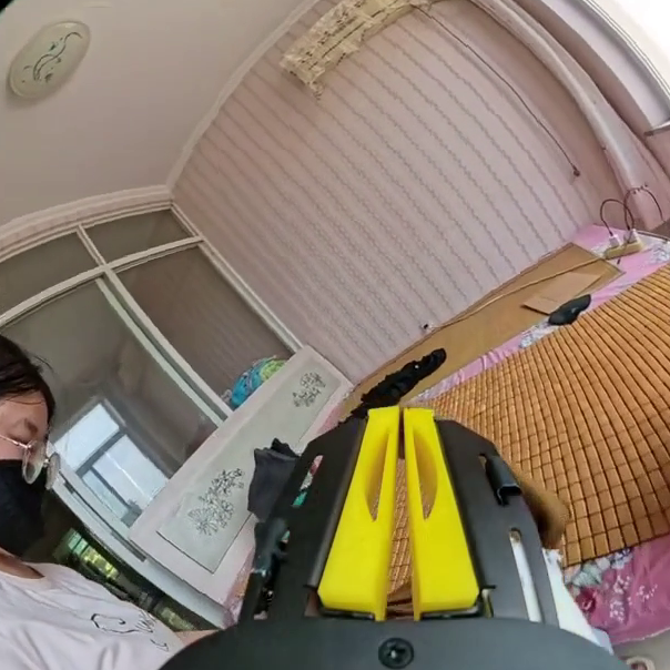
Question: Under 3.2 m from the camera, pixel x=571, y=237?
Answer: yes

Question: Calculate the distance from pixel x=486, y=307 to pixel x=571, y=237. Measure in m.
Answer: 0.8

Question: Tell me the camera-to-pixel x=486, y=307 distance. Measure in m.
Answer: 1.8

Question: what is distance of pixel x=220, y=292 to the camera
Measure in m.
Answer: 2.7

